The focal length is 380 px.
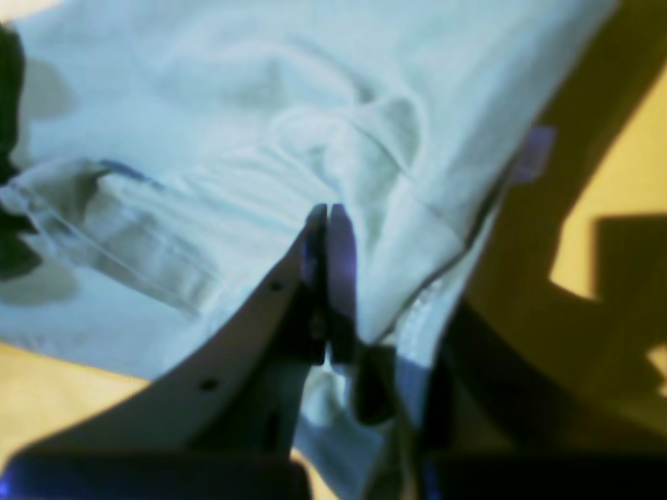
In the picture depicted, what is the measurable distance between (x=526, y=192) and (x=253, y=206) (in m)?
0.099

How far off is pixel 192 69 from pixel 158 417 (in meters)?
0.141

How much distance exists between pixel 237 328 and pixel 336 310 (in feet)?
0.097

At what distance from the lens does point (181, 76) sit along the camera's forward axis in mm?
155

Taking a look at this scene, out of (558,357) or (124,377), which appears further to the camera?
(124,377)

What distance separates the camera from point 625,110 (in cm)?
11.6

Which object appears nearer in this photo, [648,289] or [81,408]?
[648,289]

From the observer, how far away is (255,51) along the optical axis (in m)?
0.141

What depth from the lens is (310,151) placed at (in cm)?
13.6

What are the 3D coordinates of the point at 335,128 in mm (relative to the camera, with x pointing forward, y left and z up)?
(131, -1, 42)

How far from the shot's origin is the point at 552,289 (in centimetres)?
12.9

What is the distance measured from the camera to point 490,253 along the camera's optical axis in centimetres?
13.5

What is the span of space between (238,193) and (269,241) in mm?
23

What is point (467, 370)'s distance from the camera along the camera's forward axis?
0.200ft

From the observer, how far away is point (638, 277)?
0.120 m

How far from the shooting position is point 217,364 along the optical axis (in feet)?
0.205

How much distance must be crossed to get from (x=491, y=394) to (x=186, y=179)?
0.472 ft

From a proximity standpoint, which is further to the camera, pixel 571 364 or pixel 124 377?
pixel 124 377

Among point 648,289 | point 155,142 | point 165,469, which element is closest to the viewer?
point 165,469

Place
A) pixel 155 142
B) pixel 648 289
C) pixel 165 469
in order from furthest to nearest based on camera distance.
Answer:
pixel 155 142 → pixel 648 289 → pixel 165 469

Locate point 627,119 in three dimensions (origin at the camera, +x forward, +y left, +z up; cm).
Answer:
(11.6, -9.4, 4.2)

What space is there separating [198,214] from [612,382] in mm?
166

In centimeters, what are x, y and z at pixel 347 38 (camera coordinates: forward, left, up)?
(13.0, -0.5, 7.2)
